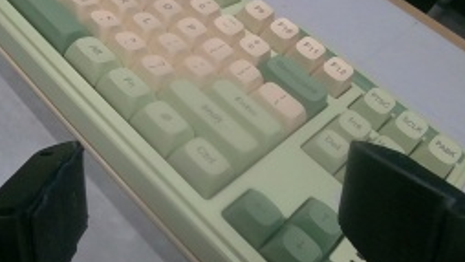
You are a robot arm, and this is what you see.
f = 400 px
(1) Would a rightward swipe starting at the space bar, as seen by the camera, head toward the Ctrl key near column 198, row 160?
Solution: Yes.
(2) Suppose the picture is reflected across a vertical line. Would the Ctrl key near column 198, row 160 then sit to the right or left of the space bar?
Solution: Left.
